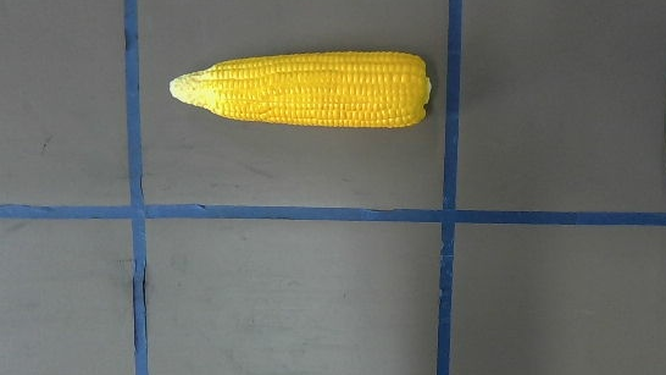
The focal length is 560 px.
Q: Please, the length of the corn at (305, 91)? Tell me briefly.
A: About 18.3 cm, I think.
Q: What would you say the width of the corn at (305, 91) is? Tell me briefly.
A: About 4.7 cm, judging by the image.
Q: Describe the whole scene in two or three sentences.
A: An ear of yellow corn without its husk lies on its side on a flat grey surface. Strips of blue tape divide the surface into a grid, and the corn sits in the upper middle section. The other sections in view are empty.
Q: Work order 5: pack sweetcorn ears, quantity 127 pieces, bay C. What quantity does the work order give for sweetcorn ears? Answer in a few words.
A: 127 pieces
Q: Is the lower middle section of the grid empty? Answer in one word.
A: Yes
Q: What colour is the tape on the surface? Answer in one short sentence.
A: The tape is blue.
